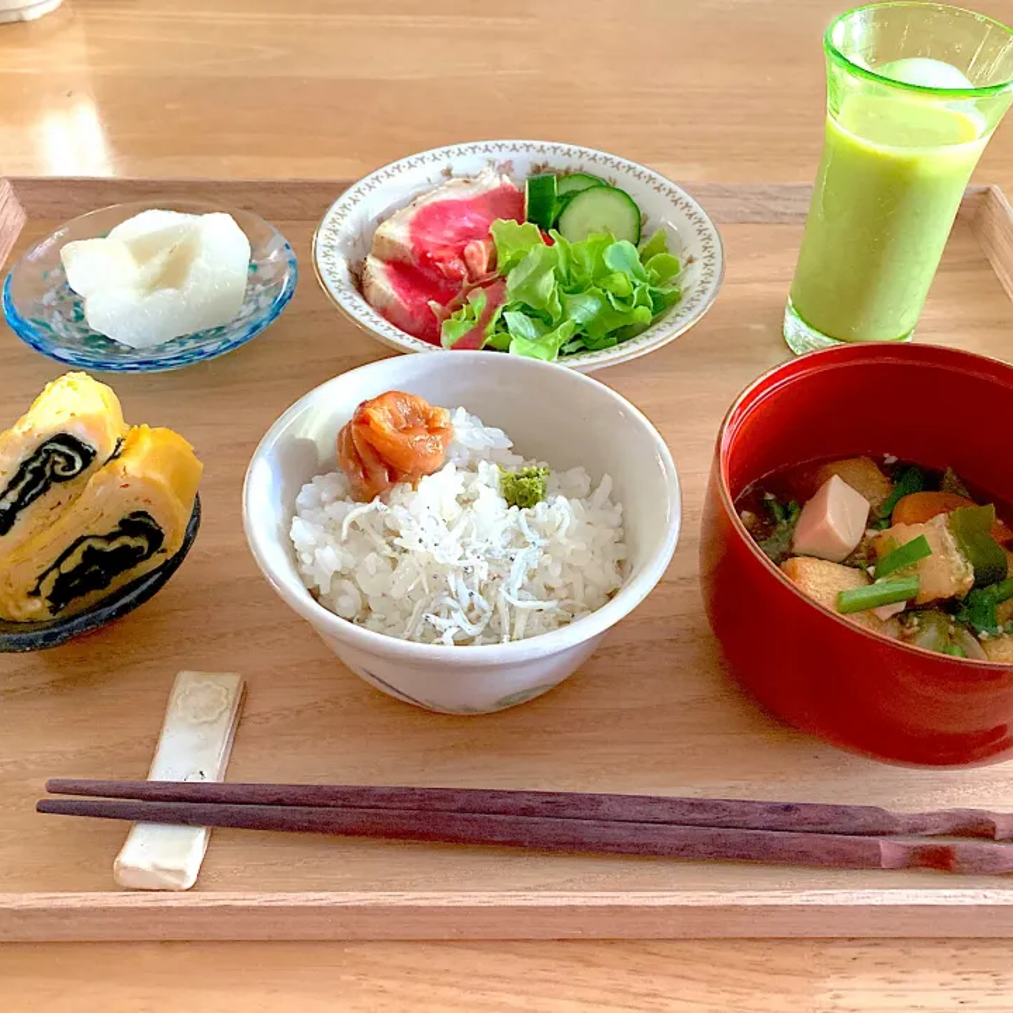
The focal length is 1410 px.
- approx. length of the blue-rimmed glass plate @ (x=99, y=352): 9 centimetres.
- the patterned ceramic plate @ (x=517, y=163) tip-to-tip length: 14 centimetres.
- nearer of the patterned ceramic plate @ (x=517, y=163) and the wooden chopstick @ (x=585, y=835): The wooden chopstick.
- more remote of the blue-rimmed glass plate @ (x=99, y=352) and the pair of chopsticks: The blue-rimmed glass plate.
